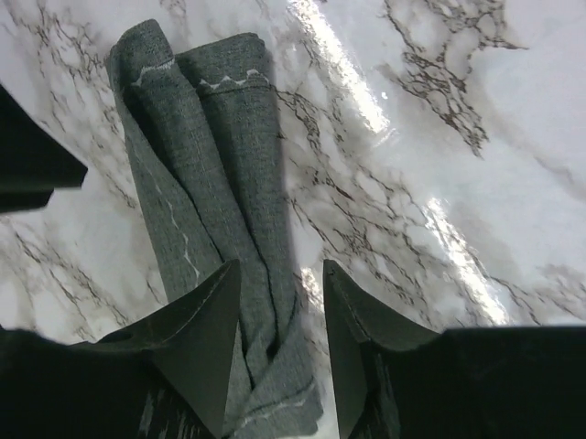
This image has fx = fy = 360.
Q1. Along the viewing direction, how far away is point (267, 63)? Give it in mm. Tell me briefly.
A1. Point (267, 63) is at a depth of 211 mm.

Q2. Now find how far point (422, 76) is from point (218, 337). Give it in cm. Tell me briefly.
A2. A string stretched from point (218, 337) to point (422, 76) would measure 17.4 cm.

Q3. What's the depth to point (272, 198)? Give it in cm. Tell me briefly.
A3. Point (272, 198) lies at roughly 21.1 cm from the camera.

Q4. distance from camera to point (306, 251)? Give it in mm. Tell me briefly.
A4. From where the picture was taken, point (306, 251) is about 228 mm away.

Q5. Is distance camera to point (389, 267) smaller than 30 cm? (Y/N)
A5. Y

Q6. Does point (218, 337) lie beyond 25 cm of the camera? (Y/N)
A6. N

